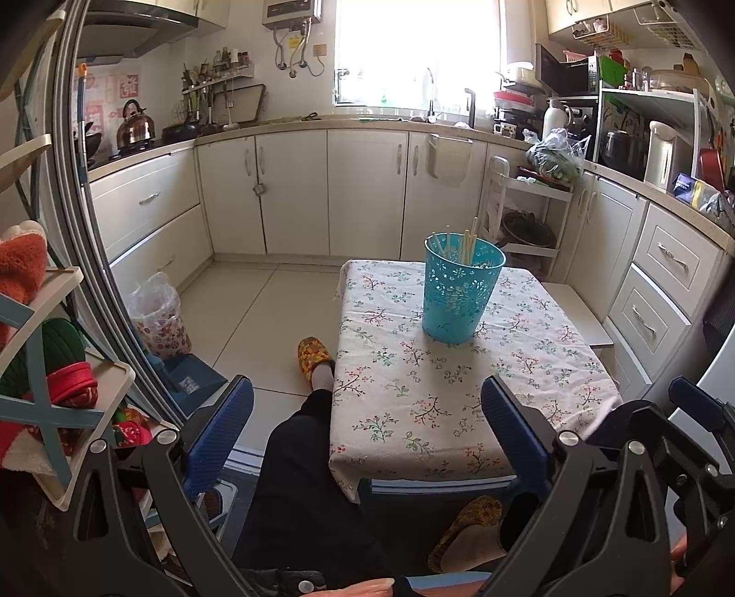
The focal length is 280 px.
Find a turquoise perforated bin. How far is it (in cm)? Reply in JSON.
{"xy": [461, 290], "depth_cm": 40.6}
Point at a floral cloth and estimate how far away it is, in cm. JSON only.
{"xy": [460, 400], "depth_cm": 37.2}
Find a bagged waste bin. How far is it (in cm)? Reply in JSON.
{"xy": [157, 317], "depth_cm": 78.6}
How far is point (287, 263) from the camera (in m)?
1.549
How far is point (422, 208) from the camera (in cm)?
129.5
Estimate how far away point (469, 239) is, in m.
0.468
